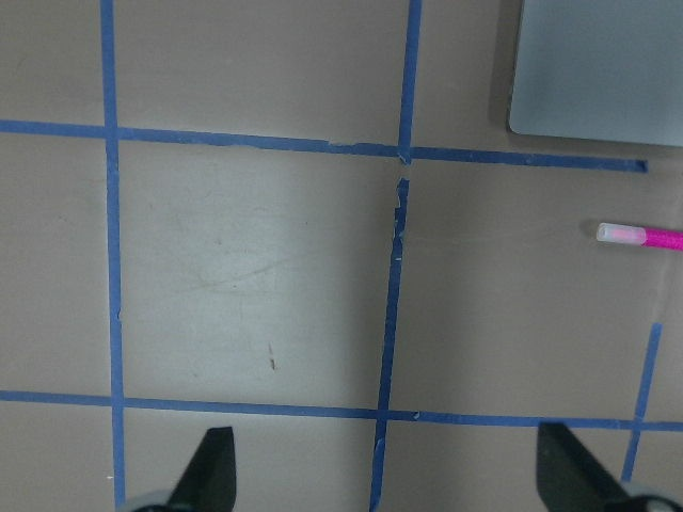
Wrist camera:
- camera range to the pen located at 640,236: 41.6 centimeters
- the notebook located at 598,64 vs the point at 124,408 farther: the point at 124,408
- the point at 356,358 distance from lens: 44.7 centimeters
- the point at 199,310 depth: 43.5 centimeters
